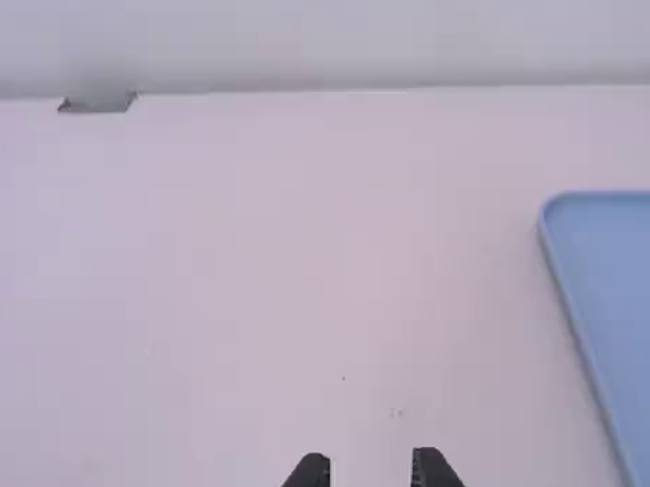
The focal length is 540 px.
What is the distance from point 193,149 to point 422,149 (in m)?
0.19

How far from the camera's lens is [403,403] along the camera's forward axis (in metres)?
0.27

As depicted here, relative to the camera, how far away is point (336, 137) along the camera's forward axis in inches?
18.02

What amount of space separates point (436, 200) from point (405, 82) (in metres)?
0.21

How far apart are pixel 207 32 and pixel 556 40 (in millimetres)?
329

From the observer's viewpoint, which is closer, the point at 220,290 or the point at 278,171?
the point at 220,290

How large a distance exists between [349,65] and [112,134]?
0.744 ft

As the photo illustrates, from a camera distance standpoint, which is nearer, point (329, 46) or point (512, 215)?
point (512, 215)

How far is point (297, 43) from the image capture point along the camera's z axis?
52.7 centimetres

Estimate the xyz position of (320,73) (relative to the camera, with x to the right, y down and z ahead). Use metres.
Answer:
(-0.003, -0.166, 0.545)

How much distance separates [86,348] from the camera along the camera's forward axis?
1.009 feet

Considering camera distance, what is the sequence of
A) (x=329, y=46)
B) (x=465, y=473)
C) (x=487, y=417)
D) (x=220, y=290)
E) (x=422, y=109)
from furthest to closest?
1. (x=329, y=46)
2. (x=422, y=109)
3. (x=220, y=290)
4. (x=487, y=417)
5. (x=465, y=473)

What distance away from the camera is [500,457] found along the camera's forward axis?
240 mm

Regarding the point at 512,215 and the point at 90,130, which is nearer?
the point at 512,215

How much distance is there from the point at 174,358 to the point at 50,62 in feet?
1.28

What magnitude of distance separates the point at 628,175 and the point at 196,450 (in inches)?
13.92

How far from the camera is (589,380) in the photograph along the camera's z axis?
10.46 inches

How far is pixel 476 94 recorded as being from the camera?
1.642ft

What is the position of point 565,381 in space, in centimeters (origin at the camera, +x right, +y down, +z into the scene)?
(12.4, 7.1, 26.6)

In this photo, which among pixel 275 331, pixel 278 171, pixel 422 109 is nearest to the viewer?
pixel 275 331

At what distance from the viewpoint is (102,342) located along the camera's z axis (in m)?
0.31

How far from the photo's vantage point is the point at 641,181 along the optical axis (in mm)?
387

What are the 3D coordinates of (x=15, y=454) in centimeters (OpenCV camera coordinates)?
(-14.7, 10.1, 26.2)
